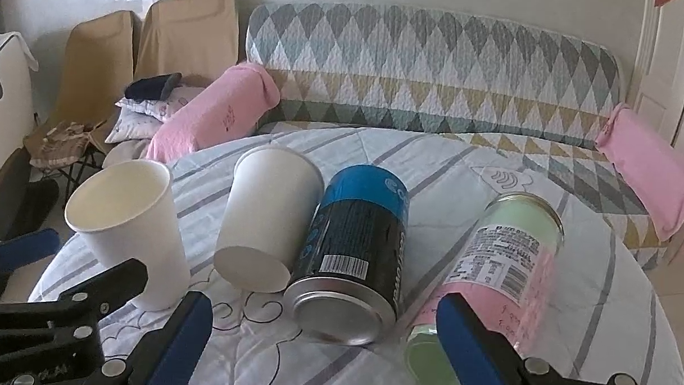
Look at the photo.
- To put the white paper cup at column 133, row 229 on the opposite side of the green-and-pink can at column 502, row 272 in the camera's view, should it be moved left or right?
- right
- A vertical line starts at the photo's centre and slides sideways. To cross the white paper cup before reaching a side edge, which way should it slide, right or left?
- left
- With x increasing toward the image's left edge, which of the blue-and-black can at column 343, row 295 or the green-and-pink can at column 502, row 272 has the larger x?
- the blue-and-black can
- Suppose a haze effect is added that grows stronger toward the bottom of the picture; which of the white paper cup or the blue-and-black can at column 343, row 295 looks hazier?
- the blue-and-black can
